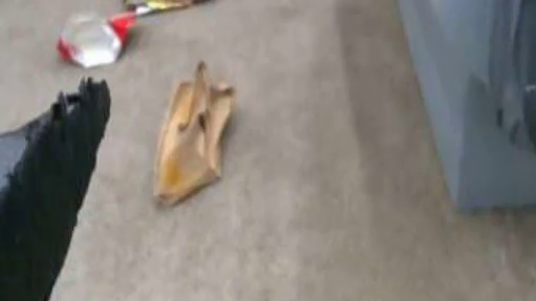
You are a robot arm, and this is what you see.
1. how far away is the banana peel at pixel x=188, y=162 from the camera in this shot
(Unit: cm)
Approximately 72.8 centimetres
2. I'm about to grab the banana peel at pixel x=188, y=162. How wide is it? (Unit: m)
Approximately 0.093 metres
